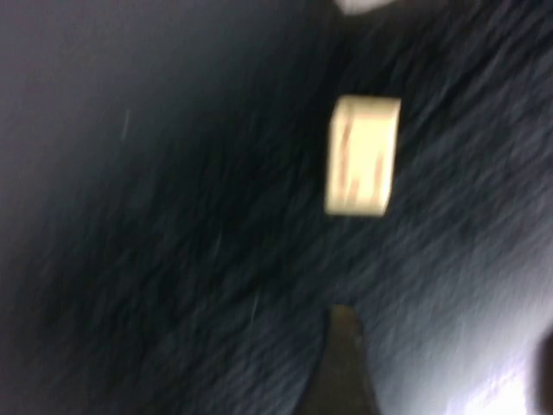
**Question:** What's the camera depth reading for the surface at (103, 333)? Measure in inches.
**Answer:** 8 inches

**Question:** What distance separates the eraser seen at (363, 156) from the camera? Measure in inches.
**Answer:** 7 inches

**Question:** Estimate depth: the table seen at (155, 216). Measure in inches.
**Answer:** 8 inches

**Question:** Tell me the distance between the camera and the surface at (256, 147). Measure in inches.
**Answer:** 8 inches

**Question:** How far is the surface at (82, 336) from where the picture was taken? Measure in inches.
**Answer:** 8 inches

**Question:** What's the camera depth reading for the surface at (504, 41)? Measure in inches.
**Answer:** 7 inches

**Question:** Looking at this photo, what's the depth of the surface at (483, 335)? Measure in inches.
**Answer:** 8 inches

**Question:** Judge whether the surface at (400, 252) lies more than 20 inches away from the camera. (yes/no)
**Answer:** no

